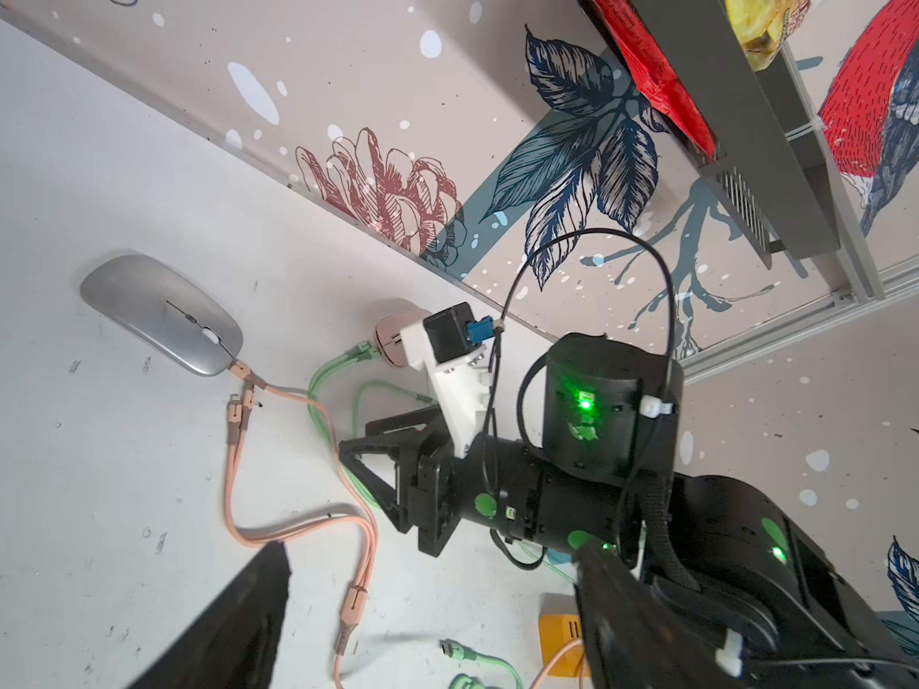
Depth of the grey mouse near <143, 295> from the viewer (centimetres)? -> 28.7 centimetres
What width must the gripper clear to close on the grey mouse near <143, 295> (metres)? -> 0.057 metres
